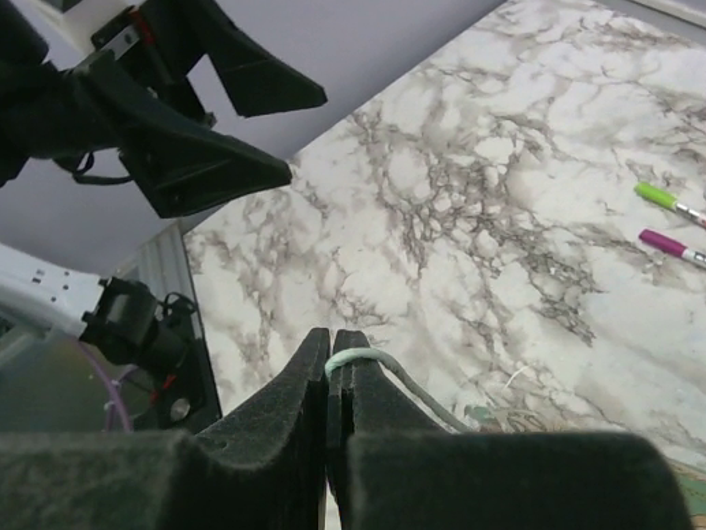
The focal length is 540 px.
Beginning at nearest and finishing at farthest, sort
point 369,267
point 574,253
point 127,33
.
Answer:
point 127,33, point 574,253, point 369,267

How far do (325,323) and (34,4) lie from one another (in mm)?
430

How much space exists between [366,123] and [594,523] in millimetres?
832

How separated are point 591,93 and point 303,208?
0.406m

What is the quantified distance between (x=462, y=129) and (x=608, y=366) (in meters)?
0.381

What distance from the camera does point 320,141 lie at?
2.833 ft

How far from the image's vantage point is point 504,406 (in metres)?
0.481

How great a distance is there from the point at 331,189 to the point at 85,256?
453 mm

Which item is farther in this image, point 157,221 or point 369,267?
point 157,221

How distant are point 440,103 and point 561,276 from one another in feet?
1.166

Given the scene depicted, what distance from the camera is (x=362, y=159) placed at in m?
0.782

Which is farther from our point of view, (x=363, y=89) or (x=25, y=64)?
(x=363, y=89)

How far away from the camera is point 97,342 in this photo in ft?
2.002

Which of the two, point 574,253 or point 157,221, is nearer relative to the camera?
point 574,253

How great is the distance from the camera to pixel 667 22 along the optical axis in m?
0.652

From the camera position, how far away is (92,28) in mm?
308

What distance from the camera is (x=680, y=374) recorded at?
42.6 cm

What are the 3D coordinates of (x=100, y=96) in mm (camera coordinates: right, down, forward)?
(-131, -87, 279)

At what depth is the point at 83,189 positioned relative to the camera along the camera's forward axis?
2.751ft

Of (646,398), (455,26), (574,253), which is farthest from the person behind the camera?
(455,26)

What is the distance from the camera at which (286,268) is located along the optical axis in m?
0.729

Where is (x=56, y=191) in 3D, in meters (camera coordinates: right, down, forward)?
(-0.455, -0.112, 0.827)

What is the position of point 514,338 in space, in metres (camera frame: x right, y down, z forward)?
(0.155, 0.070, 0.514)
